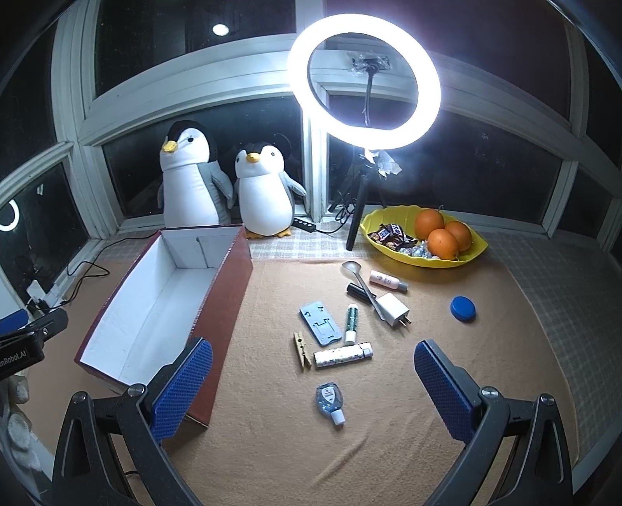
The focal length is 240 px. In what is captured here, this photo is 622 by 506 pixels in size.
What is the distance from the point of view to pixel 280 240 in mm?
542

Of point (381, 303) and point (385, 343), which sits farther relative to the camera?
point (381, 303)

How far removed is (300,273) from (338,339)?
160mm

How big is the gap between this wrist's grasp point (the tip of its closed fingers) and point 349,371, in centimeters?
21.0

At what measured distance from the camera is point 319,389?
0.273m

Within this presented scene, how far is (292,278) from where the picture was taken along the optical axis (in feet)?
1.465

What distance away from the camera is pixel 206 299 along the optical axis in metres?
0.269

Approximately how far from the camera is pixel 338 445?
229 millimetres

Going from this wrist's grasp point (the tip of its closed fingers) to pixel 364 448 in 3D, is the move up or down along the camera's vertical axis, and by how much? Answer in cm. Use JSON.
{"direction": "down", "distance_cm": 17.5}

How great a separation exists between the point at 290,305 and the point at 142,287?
0.277 meters

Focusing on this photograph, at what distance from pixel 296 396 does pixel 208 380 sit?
0.114 metres

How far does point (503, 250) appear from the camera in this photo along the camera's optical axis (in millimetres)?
511

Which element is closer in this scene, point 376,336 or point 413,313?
point 376,336

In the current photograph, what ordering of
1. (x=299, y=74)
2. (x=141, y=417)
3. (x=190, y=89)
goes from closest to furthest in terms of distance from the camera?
(x=141, y=417)
(x=299, y=74)
(x=190, y=89)

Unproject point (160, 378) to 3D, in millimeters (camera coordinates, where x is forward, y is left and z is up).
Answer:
(72, 58, -42)

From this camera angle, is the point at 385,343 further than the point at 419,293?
No

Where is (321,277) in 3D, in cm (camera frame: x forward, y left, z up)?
(44.7, -1.7, -1.2)

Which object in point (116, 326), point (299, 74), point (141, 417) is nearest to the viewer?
point (141, 417)

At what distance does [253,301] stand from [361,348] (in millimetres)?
197

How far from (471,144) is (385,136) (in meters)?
0.338

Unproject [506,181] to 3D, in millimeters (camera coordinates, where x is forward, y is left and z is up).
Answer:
(521, -600, 275)

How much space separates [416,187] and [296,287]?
431mm

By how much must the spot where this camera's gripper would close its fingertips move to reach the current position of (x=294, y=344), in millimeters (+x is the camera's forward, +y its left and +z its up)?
(212, 27, -72)

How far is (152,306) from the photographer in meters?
0.386

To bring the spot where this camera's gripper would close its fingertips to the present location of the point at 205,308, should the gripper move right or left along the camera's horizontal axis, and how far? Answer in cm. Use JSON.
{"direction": "left", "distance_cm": 12.9}

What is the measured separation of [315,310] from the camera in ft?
1.248

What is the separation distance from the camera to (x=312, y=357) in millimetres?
326
